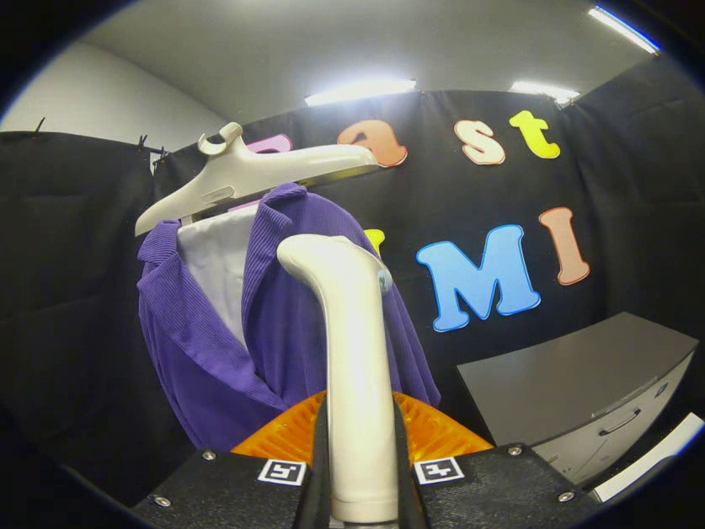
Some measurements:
the surface at (304, 128) or the surface at (187, 277) nearer camera	surface at (187, 277)
depth of the surface at (247, 345) (centimeters)	28
distance from camera to the surface at (392, 315) (centimeters)	29
the surface at (240, 355) distance from viewpoint (centimeters)	27
the surface at (254, 355) observed depth (centimeters)	28
the surface at (159, 118) depth estimate (centimeters)	164
